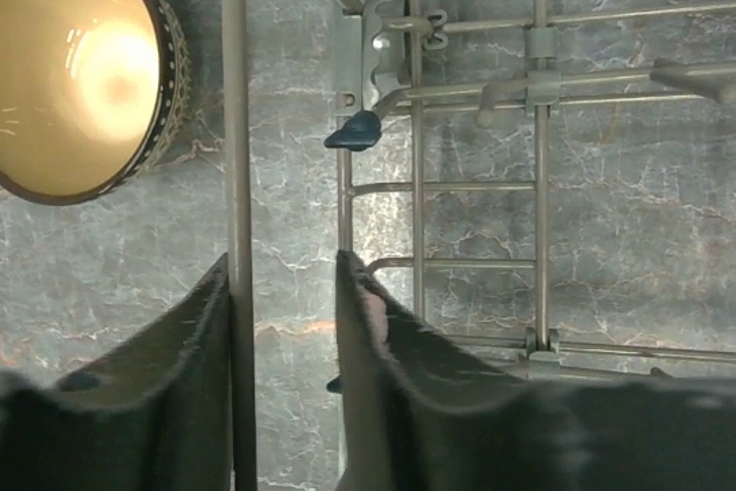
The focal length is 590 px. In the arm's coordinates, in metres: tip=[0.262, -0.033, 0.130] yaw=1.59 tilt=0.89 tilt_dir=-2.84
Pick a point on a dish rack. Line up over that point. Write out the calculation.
Dish rack: at (382, 21)
Spot straight below the gripper: (378, 224)
Gap right in the picture ~ 0.012 m
Gap up in the picture ~ 0.075 m
Picture right, in the arm's axes = (cos(yaw), sin(yaw)) = (cos(1.59), sin(1.59)) = (-0.019, 1.000)
Picture up, in the arm's axes = (-sin(yaw), cos(yaw)) = (-1.000, -0.019)
Move = gap right * picture right + gap up * picture up = 0.012 * (-0.019, 1.000) + 0.075 * (-1.000, -0.019) = (-0.075, 0.011) m
Target = tip + move = (0.262, -0.033) + (-0.075, 0.011) = (0.187, -0.022) m
Length of the move = sqrt((-0.075)**2 + 0.011**2) = 0.076 m
Lined up before the move (within 0.02 m)? 0.076 >= 0.02, so no
